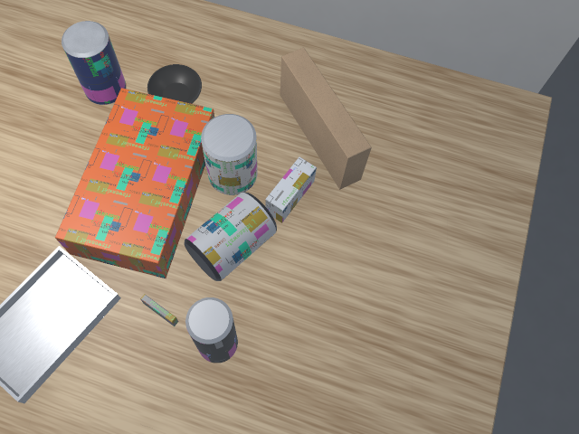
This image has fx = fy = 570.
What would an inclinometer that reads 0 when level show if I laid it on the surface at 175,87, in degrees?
about 1°
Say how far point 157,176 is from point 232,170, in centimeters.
about 10.5 centimeters
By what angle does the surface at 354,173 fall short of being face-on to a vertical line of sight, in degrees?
about 90°
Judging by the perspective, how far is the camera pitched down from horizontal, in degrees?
about 66°
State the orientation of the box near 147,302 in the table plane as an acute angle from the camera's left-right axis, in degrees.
about 35°
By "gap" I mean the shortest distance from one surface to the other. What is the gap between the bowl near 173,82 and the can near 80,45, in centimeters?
about 3.8 centimeters
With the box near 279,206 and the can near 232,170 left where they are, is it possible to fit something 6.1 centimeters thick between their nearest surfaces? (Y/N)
N
